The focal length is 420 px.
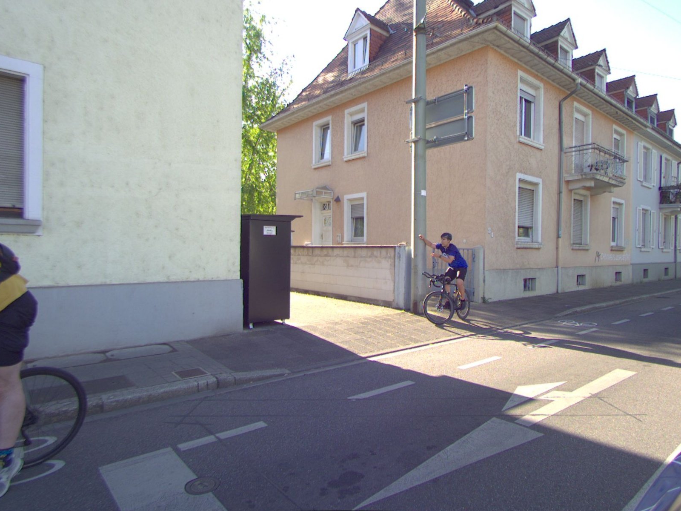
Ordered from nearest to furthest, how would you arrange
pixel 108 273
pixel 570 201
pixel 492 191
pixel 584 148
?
pixel 108 273 → pixel 492 191 → pixel 570 201 → pixel 584 148

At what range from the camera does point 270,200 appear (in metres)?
29.4

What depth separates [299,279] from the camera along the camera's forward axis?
525 inches

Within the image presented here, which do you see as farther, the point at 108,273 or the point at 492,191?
the point at 492,191

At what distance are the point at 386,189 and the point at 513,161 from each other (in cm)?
434

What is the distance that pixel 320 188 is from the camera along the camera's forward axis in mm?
17076

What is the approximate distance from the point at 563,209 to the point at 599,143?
2.42 metres

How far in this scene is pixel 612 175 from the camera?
15.4 m

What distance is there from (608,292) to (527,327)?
817 centimetres

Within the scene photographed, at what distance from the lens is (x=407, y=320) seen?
342 inches

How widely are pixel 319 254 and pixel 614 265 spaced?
552 inches

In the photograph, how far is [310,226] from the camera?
18.8 m

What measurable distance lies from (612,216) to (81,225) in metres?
19.9

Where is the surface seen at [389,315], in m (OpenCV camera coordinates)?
(1.04, 1.23, 8.97)

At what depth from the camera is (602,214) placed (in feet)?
57.4

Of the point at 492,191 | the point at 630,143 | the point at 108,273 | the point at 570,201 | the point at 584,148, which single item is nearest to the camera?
the point at 108,273

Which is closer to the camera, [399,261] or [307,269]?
[399,261]

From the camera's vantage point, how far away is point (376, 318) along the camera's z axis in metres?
8.63

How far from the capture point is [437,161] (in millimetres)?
13381

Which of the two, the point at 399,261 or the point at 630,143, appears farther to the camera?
the point at 630,143

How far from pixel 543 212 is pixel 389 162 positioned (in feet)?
17.9

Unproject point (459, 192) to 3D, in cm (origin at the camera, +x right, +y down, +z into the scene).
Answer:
(360, -185, 1276)

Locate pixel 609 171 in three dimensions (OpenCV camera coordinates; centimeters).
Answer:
(1145, -344, 1778)
